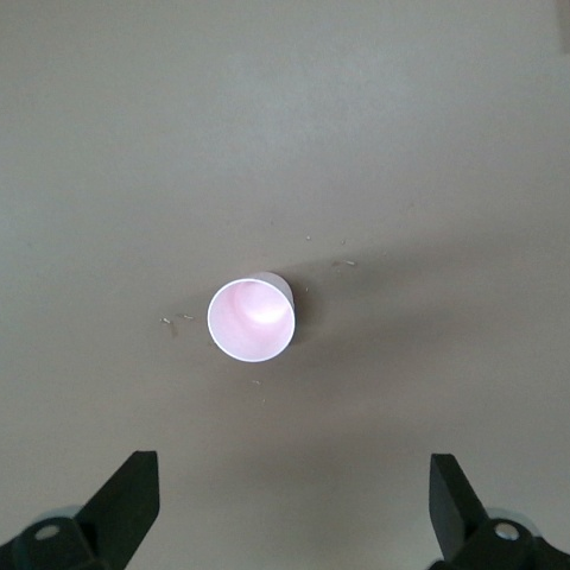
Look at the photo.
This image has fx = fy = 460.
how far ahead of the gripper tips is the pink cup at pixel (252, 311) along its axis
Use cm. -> 31.6 centimeters.
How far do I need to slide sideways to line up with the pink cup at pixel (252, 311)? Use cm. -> Left by 6.6 centimeters.
